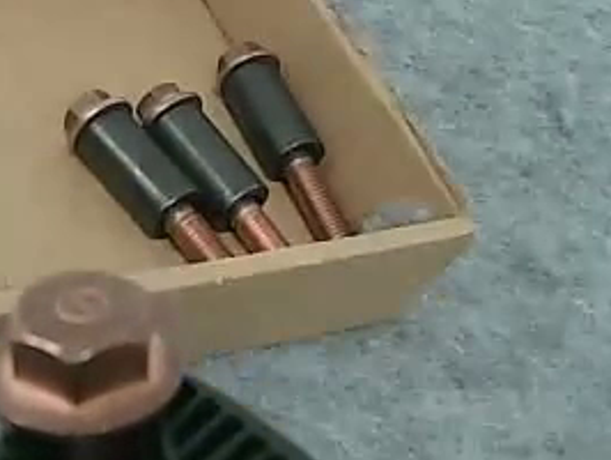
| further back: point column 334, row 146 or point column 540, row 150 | point column 540, row 150 |
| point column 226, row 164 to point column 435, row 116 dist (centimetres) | 10.3 |
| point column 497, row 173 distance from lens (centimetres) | 34.9 |
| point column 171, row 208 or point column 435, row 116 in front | point column 171, row 208 |
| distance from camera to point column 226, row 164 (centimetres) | 28.2 |
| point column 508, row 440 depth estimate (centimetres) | 27.5 |
